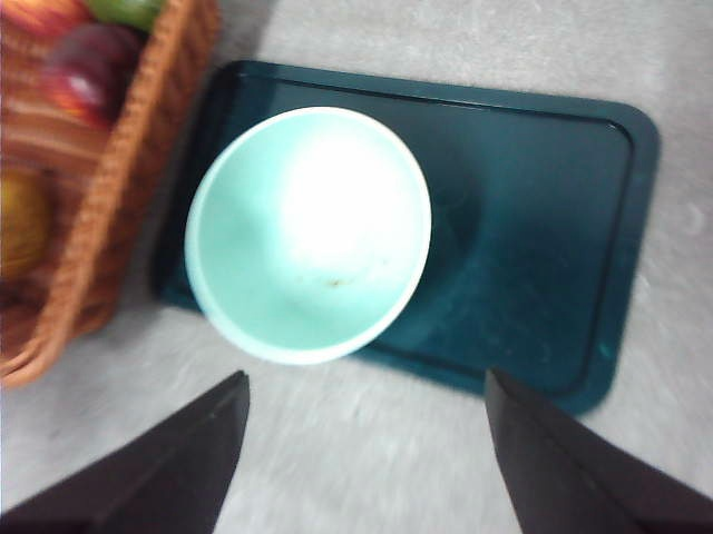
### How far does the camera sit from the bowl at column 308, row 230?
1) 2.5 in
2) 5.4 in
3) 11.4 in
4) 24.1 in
3

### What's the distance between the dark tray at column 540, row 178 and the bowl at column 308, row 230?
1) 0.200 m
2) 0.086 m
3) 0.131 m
3

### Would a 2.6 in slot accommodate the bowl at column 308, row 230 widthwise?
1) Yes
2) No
2

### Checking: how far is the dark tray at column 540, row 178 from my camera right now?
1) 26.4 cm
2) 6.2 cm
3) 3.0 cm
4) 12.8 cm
1

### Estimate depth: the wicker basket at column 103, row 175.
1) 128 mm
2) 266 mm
2

